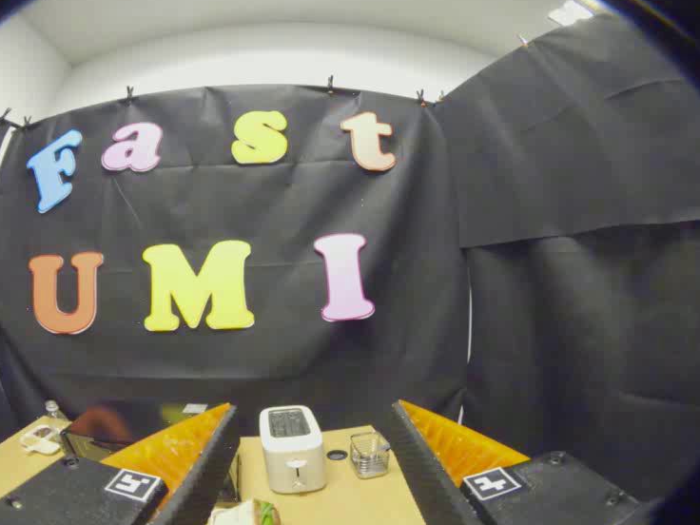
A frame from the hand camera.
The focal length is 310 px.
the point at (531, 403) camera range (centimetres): 75
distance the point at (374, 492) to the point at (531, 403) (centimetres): 58
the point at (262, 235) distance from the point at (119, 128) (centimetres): 76
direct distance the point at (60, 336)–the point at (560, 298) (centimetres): 156
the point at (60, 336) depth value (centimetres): 64
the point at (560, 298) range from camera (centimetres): 71
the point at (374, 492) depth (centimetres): 51
